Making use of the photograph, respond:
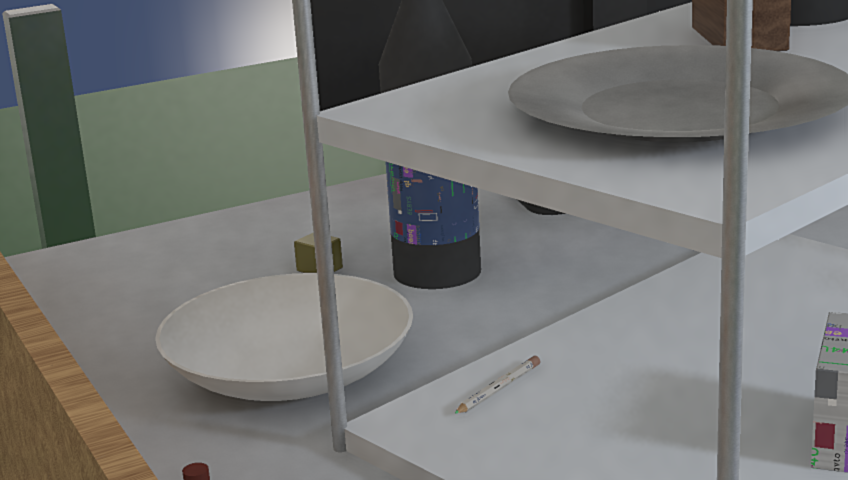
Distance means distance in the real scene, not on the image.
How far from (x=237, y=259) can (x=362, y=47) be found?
22.8 cm

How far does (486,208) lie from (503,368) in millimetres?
378

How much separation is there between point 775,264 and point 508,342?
0.785 feet

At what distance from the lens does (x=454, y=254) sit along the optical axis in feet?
3.81

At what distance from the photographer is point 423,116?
827 millimetres

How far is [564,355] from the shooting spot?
100.2cm

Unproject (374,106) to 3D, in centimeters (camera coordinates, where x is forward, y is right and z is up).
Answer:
(85.3, -3.0, 8.2)

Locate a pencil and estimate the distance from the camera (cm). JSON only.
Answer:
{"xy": [498, 384], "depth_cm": 95.2}

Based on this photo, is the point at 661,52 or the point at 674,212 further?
the point at 661,52

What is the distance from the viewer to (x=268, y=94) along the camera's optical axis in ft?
16.72

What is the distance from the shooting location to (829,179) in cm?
68.3

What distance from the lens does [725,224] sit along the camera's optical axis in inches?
24.70

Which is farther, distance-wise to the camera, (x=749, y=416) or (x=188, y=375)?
(x=188, y=375)

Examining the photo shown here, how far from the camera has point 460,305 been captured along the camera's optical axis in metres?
1.14

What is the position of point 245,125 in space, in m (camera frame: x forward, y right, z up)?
(4.736, -0.607, 0.389)

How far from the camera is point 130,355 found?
108.3cm

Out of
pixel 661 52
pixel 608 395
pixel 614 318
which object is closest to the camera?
pixel 661 52

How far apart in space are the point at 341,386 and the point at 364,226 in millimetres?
424
